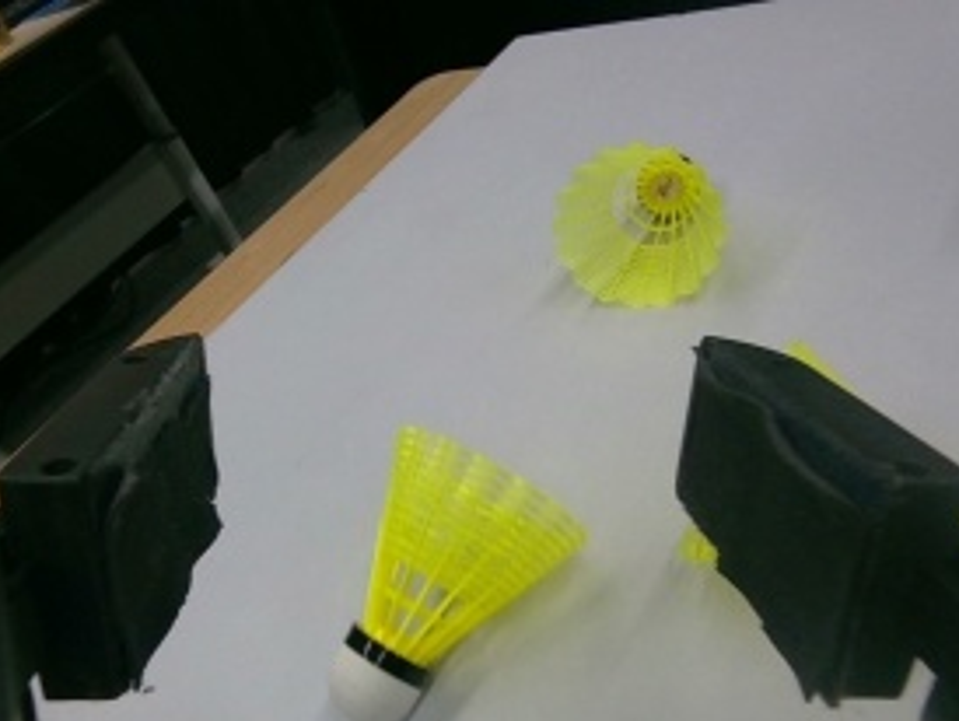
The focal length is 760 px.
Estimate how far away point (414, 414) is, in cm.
31.0
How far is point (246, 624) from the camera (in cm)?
26.4
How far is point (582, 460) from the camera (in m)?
0.26
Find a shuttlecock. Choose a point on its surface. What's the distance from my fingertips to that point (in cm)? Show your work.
Where the fingertips would meet: at (467, 464), depth ≈ 11.2 cm
Shuttlecock: at (638, 215), depth ≈ 32.1 cm
Ahead = object depth - fingertip depth = 32.1 - 11.2 = 20.9 cm
Right of the fingertips ≈ 9.3 cm
Down from the fingertips ≈ -9.3 cm
Distance = √(ahead² + right² + down²) = √(20.9² + 9.3² + (-9.3)²) = 24.7 cm
